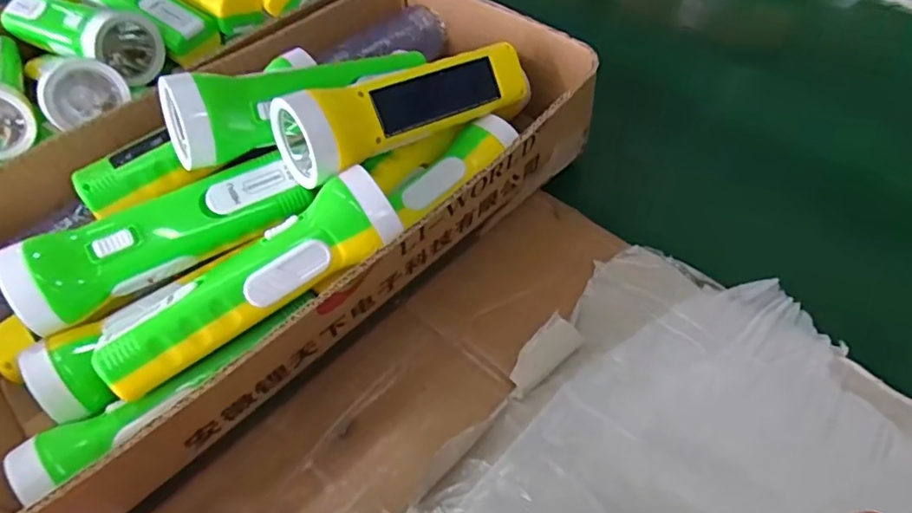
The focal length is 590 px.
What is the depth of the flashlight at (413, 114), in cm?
37.1
